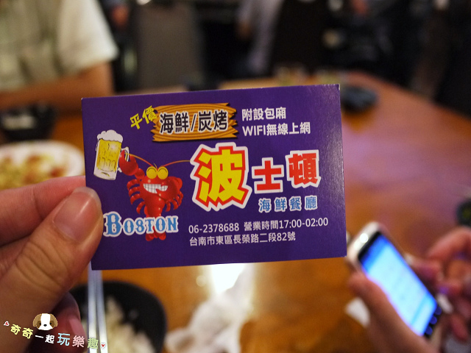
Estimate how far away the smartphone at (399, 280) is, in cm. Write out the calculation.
Edges: (357, 234), (437, 322)
Physical span across the view ~ 12.5 cm
Span in pixels = sqrt((437 - 357)**2 + (322 - 234)**2) = 119 px
Focal length ~ 380 px
Depth = focal length * physical span / span in pixels = 380 * 12.5 / 119 = 39.9 cm
